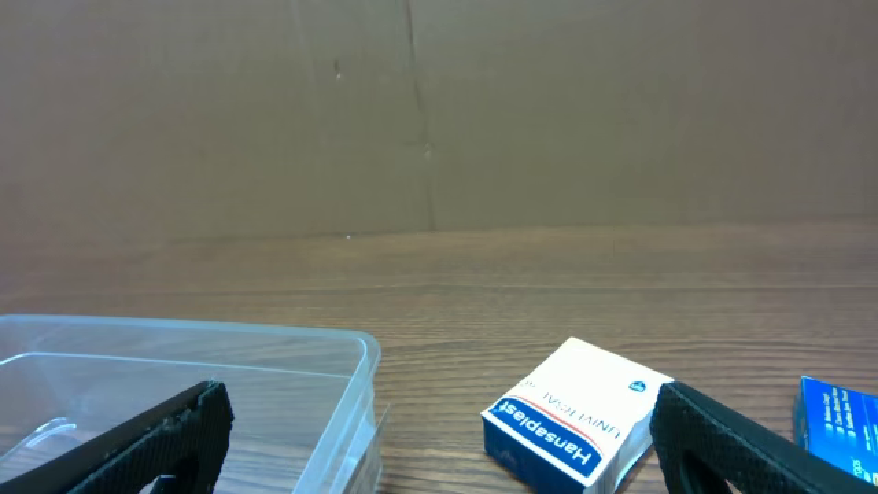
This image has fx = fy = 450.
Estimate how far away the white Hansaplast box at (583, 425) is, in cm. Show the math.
True size ≈ 9.3 cm
Edge pixels: (507, 394), (645, 451)
Size in pixels = √((645 − 507)² + (451 − 394)²) = 149 px
Depth = focal length × true size ÷ size in pixels = 450 × 9.3 ÷ 149 = 28.1 cm
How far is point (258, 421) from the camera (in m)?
0.33
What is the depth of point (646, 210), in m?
0.59
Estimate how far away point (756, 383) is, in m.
0.33
